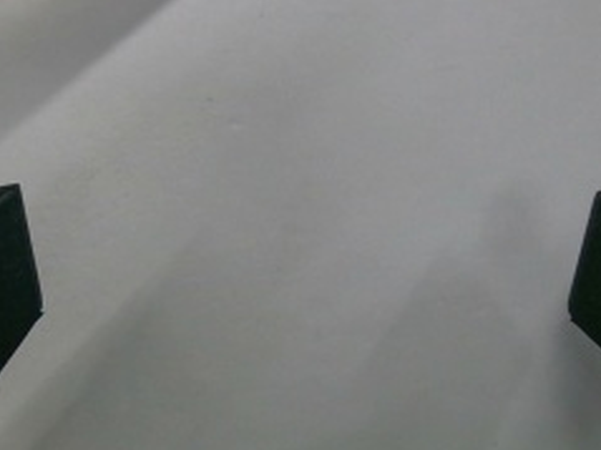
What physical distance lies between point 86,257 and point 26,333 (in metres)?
0.04

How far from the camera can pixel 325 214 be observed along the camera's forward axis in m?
0.12

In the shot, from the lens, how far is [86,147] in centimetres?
13.4

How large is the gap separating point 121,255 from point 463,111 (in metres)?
0.09

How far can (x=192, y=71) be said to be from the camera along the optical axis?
0.460ft

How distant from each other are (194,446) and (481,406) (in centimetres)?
5.6

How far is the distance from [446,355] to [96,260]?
0.257 ft

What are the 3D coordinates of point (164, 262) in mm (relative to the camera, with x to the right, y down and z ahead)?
(-31, 8, 121)

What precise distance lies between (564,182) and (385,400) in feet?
0.20

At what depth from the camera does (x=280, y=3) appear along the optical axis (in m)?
0.15

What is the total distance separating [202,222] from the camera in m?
0.12

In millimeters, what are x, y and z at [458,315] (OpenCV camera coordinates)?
(32, 18, 113)

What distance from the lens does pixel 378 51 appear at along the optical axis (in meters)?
0.14

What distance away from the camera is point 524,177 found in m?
0.12

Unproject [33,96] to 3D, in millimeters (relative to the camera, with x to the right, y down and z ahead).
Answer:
(-71, -34, 141)

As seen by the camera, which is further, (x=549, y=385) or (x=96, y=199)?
(x=96, y=199)

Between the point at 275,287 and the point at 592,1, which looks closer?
the point at 275,287

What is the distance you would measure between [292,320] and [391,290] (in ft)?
0.07

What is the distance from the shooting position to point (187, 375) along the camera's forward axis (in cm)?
11.2

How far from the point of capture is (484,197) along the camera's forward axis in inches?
4.83
